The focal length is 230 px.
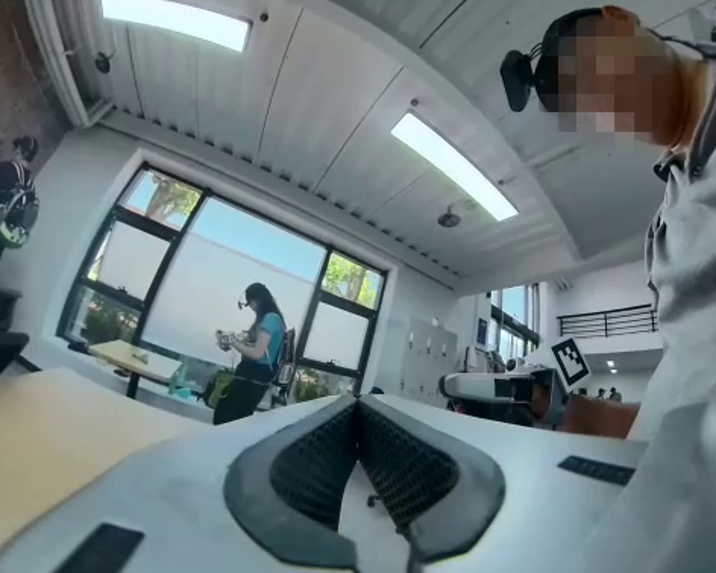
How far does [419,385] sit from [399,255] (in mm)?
1660

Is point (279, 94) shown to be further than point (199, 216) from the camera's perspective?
No

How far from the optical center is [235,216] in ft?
8.165

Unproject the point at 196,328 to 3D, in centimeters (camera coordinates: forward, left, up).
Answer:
(209.9, 170.0, -44.7)

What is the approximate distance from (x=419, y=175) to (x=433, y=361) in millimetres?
2027

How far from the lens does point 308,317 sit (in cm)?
269.5

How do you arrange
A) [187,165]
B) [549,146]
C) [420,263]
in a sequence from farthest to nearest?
[420,263] → [187,165] → [549,146]

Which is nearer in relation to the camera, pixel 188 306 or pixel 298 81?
pixel 298 81

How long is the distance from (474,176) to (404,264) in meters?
1.851

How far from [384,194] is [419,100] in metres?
1.048

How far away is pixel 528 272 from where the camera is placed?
248.0 centimetres

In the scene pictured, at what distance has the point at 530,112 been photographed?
1.081m

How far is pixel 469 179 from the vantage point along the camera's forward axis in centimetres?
140.9

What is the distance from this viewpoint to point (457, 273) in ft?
11.444

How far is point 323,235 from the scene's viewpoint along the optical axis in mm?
2771

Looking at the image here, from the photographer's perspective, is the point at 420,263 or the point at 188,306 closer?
the point at 188,306

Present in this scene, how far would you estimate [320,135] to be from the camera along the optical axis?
172.8 centimetres

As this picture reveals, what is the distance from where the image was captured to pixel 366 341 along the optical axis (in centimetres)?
300.9

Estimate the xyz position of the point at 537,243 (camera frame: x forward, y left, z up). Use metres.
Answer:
(2.231, -2.059, 0.489)

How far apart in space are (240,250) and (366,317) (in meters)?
1.804

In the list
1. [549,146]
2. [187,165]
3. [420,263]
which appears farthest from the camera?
[420,263]

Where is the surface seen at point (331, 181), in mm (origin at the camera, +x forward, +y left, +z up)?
(2254, 274, 1102)

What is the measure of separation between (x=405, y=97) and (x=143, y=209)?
285.1 cm
